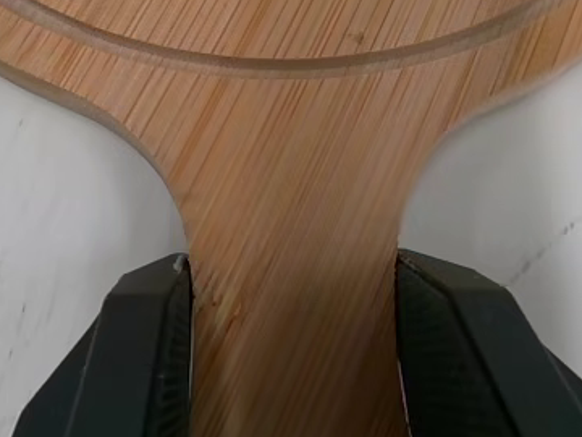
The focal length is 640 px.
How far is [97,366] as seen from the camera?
0.066m

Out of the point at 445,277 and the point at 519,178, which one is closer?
the point at 445,277

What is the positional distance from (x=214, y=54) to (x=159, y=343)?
2.17 inches

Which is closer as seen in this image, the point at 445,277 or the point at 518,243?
the point at 445,277

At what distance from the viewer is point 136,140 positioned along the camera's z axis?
0.100 metres

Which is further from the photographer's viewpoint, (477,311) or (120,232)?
(120,232)

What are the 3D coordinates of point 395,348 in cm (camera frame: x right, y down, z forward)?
(1.5, 1.9, 9.4)

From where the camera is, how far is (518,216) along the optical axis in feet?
0.386

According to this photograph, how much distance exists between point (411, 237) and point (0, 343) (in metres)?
0.074

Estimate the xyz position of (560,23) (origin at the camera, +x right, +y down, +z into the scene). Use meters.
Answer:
(0.046, -0.033, 0.110)

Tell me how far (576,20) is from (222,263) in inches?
2.89

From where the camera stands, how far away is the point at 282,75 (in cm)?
10.4

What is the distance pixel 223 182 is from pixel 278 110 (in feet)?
0.049

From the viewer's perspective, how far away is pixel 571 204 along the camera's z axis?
118 millimetres

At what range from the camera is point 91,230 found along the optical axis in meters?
0.111

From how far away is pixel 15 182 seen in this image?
112 millimetres

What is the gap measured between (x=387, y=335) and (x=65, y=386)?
0.157 ft

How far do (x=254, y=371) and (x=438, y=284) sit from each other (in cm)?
3.0

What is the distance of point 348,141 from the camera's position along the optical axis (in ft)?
0.330

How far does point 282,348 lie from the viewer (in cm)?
9.3

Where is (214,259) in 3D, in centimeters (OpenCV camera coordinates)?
(-1.2, 0.6, 9.5)
